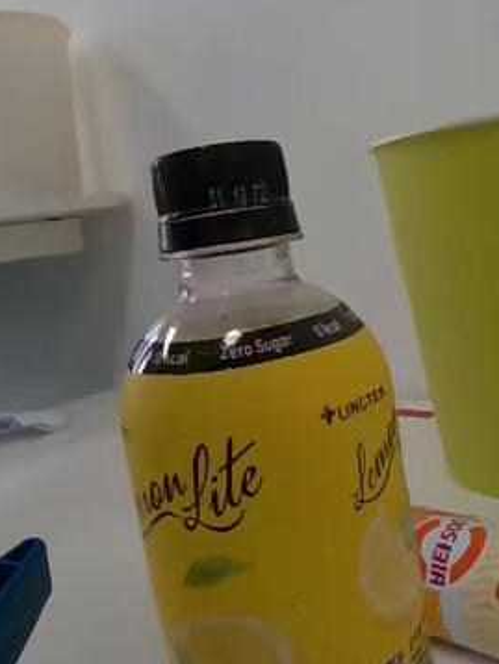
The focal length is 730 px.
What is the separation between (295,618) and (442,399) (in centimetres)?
34.2

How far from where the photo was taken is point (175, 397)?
0.152 meters

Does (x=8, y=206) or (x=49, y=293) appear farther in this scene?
(x=49, y=293)

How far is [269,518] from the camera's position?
14.6cm

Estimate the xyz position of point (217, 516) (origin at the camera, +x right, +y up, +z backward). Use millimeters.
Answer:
(-6, -38, -149)

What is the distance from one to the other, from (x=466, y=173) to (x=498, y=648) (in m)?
0.243

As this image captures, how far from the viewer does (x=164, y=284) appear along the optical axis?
1005mm

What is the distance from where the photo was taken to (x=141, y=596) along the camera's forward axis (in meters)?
0.412

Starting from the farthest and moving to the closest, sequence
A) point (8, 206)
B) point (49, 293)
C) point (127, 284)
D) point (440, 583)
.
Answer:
point (49, 293), point (127, 284), point (8, 206), point (440, 583)

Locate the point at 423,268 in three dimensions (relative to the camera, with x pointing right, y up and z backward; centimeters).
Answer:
(10.7, 3.9, -44.0)

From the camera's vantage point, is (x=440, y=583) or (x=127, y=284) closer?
(x=440, y=583)

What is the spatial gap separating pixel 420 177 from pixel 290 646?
32.0cm

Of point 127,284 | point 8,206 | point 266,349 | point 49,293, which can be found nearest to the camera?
point 266,349

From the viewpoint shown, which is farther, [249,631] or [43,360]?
[43,360]

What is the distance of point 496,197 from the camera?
38.6 centimetres

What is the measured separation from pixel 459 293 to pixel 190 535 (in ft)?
1.009

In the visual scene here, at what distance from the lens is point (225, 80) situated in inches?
31.98

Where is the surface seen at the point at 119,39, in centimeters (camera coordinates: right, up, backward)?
(-16.2, 36.9, -94.0)

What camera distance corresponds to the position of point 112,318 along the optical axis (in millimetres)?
1136

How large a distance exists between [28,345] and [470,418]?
1.066 metres

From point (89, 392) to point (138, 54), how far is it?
0.573m

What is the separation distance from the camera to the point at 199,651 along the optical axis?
0.157 meters

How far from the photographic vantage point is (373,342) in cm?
16.0
